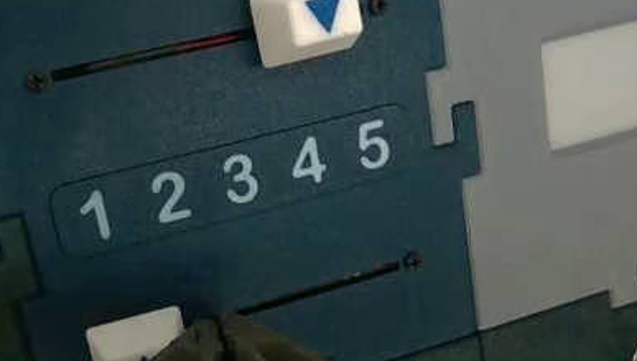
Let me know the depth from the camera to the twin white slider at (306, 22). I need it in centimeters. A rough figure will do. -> 13 centimeters
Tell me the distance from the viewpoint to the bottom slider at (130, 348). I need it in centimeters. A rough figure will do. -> 13 centimeters
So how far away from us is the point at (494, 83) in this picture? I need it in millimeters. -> 168 millimeters
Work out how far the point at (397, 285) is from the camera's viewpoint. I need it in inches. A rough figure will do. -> 6 inches
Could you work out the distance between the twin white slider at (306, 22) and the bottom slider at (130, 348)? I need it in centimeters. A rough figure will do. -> 7 centimeters
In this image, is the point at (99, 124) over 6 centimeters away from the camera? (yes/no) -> yes
